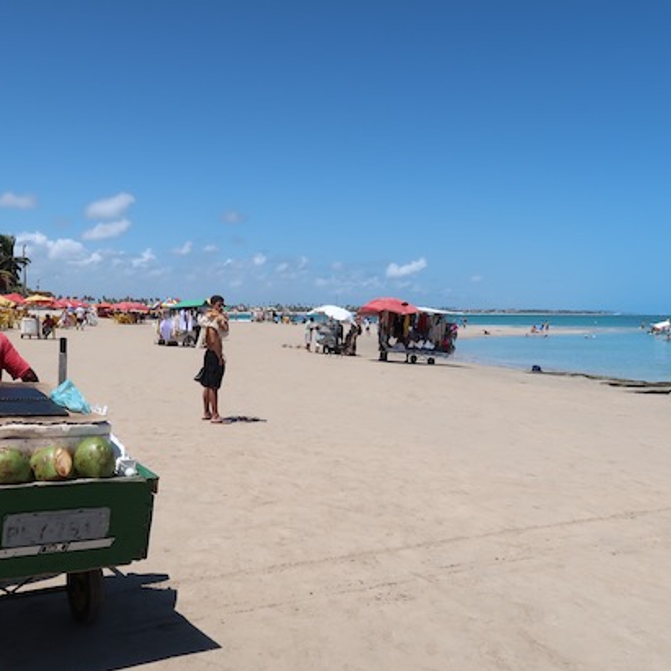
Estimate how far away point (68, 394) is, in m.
3.996
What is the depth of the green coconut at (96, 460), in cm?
340.6
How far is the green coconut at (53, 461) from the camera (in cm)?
329.1
